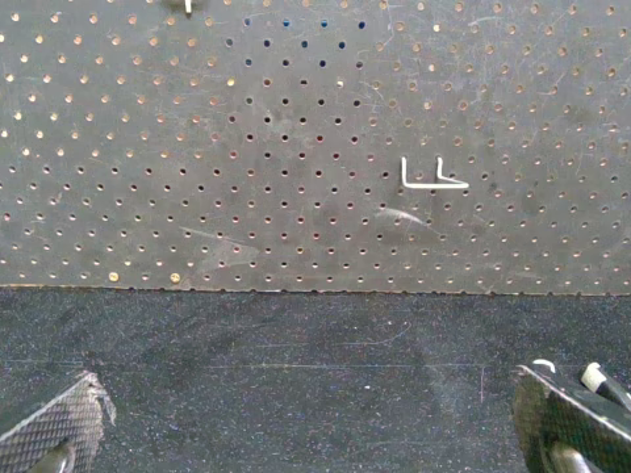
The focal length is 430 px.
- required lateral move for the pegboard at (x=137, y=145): left
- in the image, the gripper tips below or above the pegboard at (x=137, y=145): below
